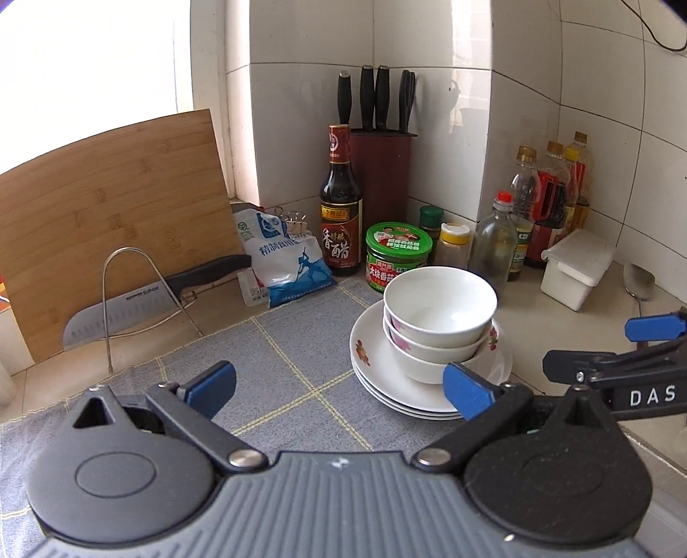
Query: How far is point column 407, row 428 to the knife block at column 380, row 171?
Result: Best guess: 386 mm.
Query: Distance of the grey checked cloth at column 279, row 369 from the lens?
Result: It's roughly 361 mm from the lens.
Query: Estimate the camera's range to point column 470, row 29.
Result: Around 332 mm.
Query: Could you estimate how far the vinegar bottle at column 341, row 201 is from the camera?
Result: The depth is 466 mm.
